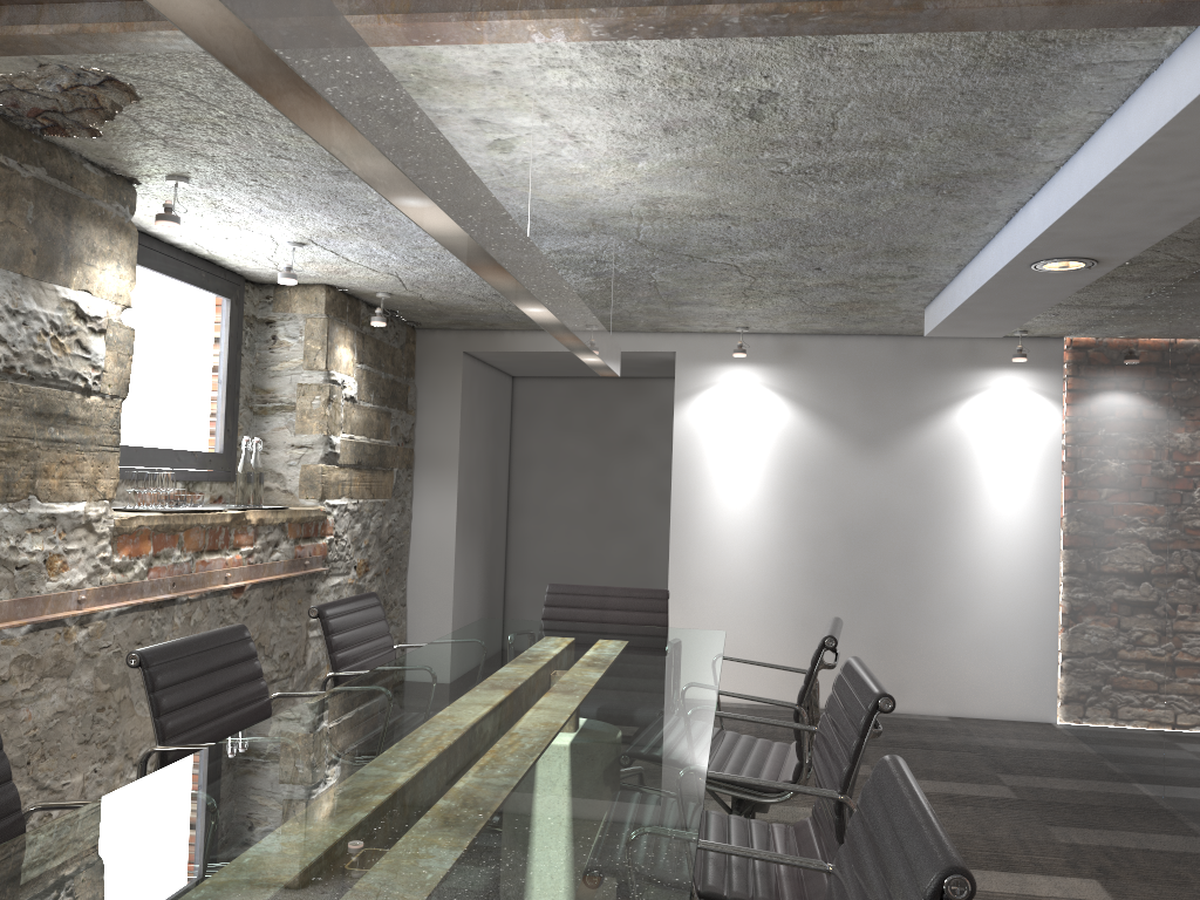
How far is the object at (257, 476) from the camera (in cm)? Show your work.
Edge pixels: (257, 437), (256, 506)
Physical size ≈ 29.8 cm
Size in pixels = √((257 - 256)² + (506 - 437)²) = 69 px
Focal length ≈ 1040 px
Depth = focal length · physical size / size in pixels = 1040 · 29.8 / 69 = 449.2 cm
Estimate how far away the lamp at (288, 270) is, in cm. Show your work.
Edge pixels: (296, 241), (286, 286)
Physical size ≈ 18.5 cm
Size in pixels = √((296 - 286)² + (286 - 241)²) = 46 px
Depth = focal length · physical size / size in pixels = 1040 · 18.5 / 46 = 418.3 cm
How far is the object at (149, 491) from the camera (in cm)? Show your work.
Edge pixels: (124, 488), (176, 488)
Physical size ≈ 18.6 cm
Size in pixels = 176 - 124 = 52 px
Depth = focal length · physical size / size in pixels = 1040 · 18.6 / 52 = 372.0 cm
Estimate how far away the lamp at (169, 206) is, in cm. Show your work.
Edge pixels: (176, 173), (166, 226)
Physical size ≈ 17.3 cm
Size in pixels = √((176 - 166)² + (226 - 173)²) = 54 px
Depth = focal length · physical size / size in pixels = 1040 · 17.3 / 54 = 333.2 cm
